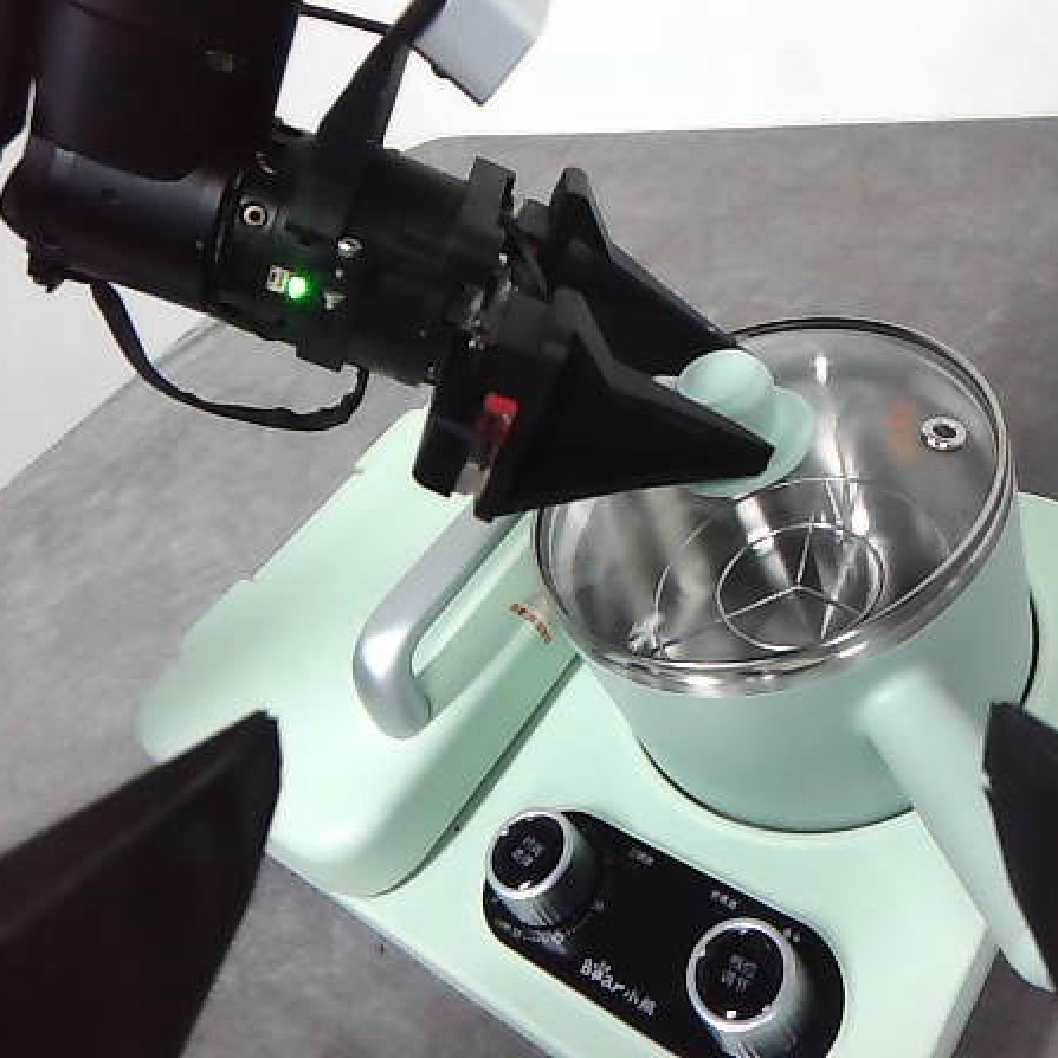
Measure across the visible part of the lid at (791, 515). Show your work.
True span ≈ 15.1 cm
Endpoints: (620, 668), (963, 363)
Span in the image = √((963 - 620)² + (668 - 363)²) = 459 px
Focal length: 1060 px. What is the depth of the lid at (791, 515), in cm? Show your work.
Depth = focal length · true span / span in the image = 1060 · 15.1 / 459 = 34.9 cm
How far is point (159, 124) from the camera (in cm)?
24.3
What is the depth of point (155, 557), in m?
0.697
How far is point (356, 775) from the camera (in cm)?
38.6
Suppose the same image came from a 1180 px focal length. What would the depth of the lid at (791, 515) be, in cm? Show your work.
Depth = focal length · true span / span in the image = 1180 · 15.1 / 459 = 38.8 cm
